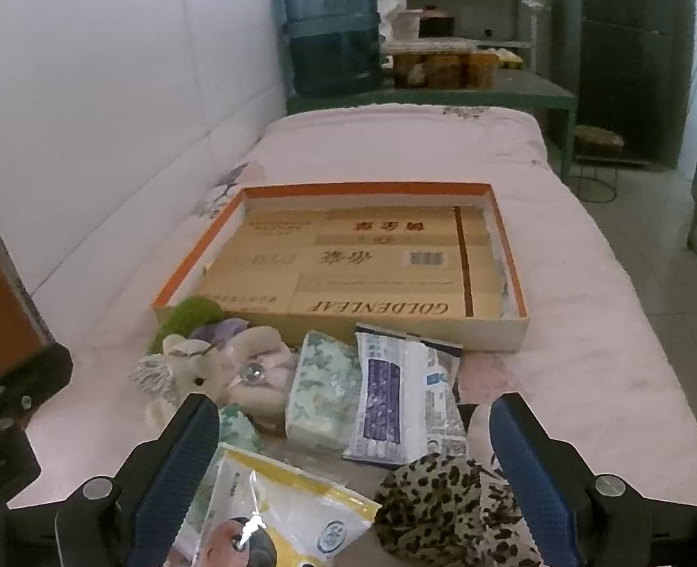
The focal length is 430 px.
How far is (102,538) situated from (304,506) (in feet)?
0.377

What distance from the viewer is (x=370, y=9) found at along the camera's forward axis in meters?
0.972

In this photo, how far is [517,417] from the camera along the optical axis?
0.095 m

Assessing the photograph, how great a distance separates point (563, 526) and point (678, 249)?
167.7 cm

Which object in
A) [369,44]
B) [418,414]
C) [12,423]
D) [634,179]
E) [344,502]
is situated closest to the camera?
[12,423]

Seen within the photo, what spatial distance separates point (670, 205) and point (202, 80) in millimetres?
1922

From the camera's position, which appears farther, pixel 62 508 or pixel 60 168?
pixel 60 168

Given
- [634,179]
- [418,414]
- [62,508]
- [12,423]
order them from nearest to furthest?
[62,508] < [12,423] < [418,414] < [634,179]

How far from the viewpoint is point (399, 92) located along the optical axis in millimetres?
1056

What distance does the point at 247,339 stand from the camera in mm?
266

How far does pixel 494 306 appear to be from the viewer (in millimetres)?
333

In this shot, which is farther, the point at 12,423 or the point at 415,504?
the point at 415,504

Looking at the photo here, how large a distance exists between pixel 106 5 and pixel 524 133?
0.668 meters

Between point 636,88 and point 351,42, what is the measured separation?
1599mm

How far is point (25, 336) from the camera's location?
0.289 metres

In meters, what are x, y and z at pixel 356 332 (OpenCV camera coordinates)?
(0.006, 0.033, 0.292)

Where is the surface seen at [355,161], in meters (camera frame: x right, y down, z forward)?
(0.010, -0.182, 0.624)

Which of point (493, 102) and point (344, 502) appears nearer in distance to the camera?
point (344, 502)

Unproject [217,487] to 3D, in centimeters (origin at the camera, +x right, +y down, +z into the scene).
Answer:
(-6.0, 9.3, 17.4)

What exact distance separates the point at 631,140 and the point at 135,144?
7.489ft

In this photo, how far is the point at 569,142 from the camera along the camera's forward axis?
1.054m

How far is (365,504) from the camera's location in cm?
15.3

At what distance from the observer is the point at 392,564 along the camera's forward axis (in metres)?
0.185
